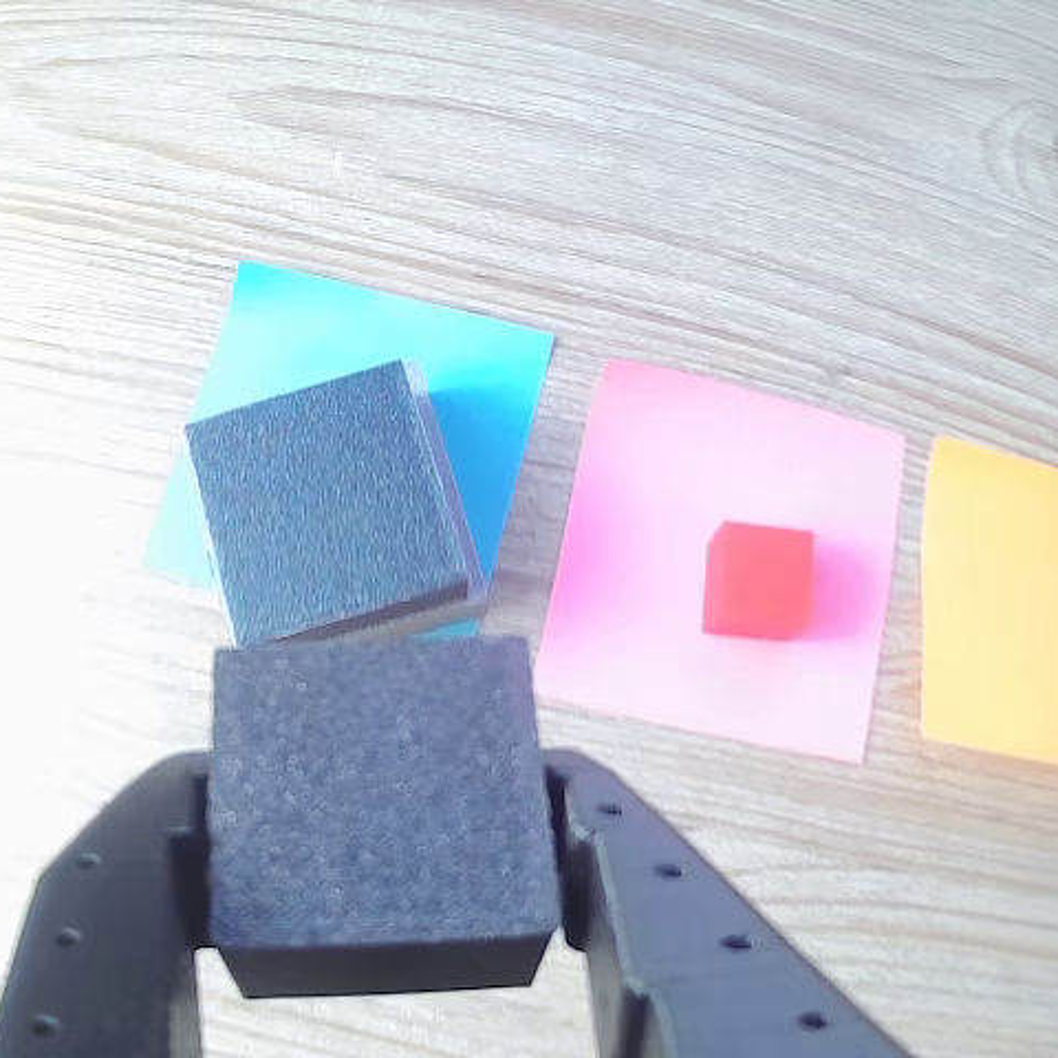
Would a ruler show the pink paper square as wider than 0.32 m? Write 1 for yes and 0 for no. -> 0
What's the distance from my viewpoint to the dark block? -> Approximately 0.110 m.
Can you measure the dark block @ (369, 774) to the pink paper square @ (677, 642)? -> Approximately 0.219 m.
